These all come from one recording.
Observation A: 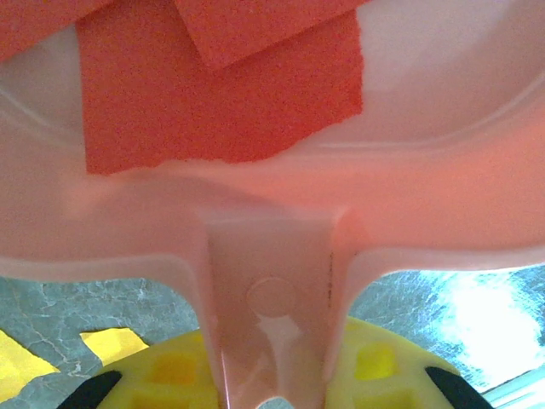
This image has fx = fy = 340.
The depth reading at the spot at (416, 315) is 14.5 cm.
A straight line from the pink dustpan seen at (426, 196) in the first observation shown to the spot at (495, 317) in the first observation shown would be 12.8 cm long.
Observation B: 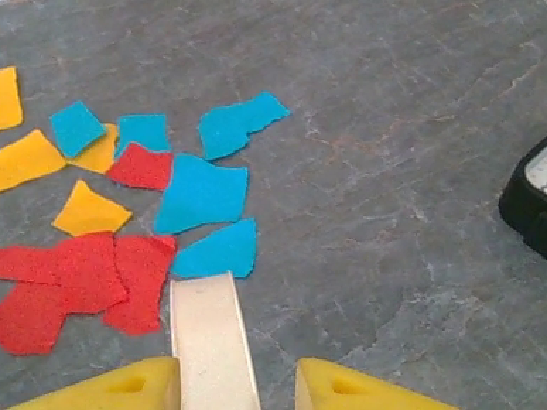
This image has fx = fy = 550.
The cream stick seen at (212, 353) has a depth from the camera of 16.3 cm.
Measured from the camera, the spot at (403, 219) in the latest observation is 37.6 cm away.
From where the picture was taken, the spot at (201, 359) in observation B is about 16.2 cm away.
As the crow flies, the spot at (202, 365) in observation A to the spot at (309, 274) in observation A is 2.8 cm.
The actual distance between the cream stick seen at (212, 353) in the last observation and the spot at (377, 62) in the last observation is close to 34.7 cm.
